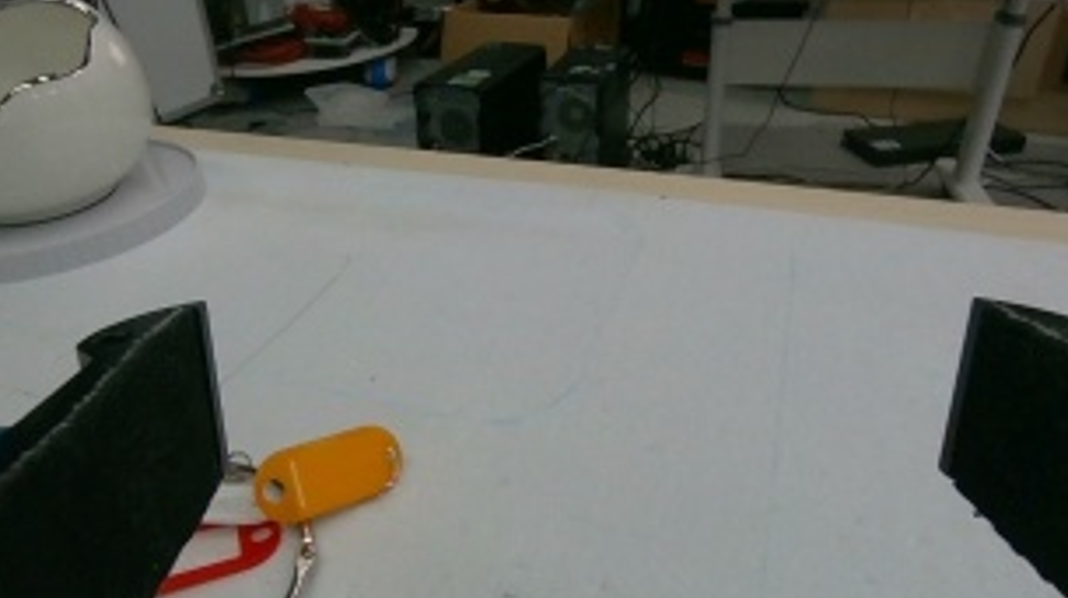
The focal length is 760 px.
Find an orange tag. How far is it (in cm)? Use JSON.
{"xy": [327, 473], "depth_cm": 22.7}
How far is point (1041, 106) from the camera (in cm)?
215.9
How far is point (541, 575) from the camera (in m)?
0.211
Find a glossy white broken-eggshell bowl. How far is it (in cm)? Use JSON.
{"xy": [8, 117], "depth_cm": 34.7}
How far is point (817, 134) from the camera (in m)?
2.205
